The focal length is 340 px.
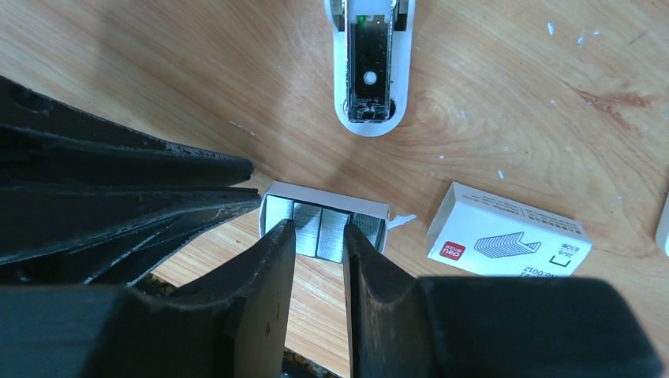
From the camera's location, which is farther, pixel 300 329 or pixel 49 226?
pixel 300 329

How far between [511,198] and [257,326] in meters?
0.115

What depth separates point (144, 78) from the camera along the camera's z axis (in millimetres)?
148

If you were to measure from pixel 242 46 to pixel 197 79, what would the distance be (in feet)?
0.085

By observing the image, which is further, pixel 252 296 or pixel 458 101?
pixel 458 101

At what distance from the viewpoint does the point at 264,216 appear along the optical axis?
6.08 inches

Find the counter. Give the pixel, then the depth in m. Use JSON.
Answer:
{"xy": [513, 94], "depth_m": 0.123}

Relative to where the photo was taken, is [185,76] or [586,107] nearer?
[586,107]

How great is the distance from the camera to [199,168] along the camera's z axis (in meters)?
0.131

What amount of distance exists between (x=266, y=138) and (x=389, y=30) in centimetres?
7.0

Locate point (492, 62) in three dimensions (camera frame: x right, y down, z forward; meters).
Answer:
(0.058, -0.045, 0.120)

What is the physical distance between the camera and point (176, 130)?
15.7cm

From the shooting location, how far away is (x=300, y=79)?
13.6 centimetres

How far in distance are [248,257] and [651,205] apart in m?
0.154

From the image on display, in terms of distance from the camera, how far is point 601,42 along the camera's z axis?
0.111 m

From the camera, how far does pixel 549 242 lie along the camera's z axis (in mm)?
128

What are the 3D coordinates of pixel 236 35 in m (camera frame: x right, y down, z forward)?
(-0.037, -0.060, 0.133)

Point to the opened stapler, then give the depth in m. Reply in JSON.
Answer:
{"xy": [369, 71], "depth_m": 0.118}

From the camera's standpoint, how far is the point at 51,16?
0.144 meters
